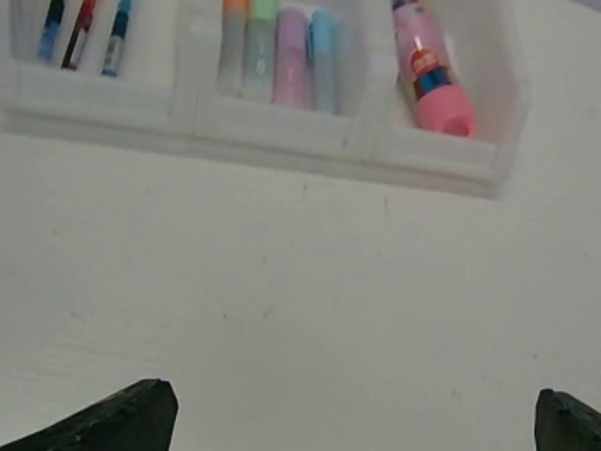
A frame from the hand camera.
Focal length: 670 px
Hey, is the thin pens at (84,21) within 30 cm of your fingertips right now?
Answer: no
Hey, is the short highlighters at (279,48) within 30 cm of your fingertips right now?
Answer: no
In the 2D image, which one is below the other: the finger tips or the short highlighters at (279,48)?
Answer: the finger tips
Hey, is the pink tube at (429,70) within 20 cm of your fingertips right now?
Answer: no
